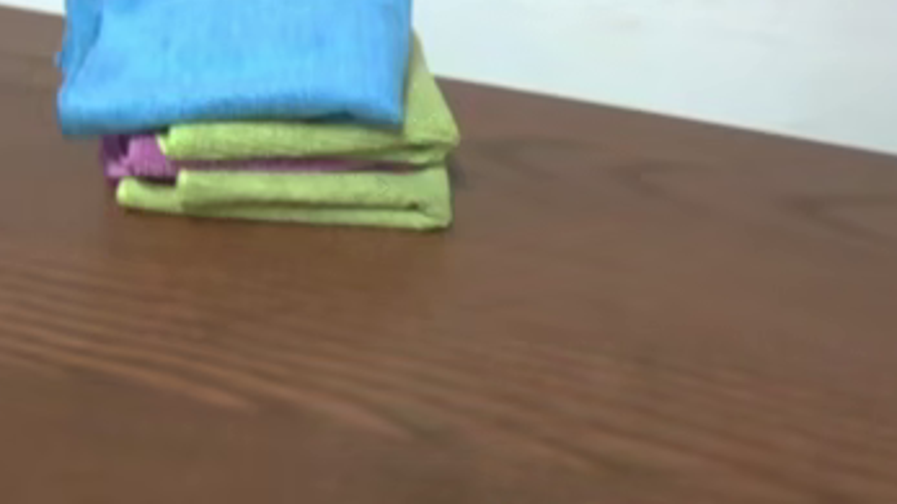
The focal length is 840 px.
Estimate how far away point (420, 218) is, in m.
0.438
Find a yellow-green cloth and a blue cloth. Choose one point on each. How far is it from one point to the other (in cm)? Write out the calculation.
Yellow-green cloth: pixel (347, 197), depth ≈ 42.7 cm
Blue cloth: pixel (264, 40), depth ≈ 41.0 cm
Gap across the image ≈ 8.4 cm
Depth gap = 42.7 − 41.0 = 1.7 cm
Total distance = √(gap across the image² + depth gap²) = √(8.4² + 1.7²) = 8.6 cm
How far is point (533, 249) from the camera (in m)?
0.446
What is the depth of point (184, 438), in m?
0.314
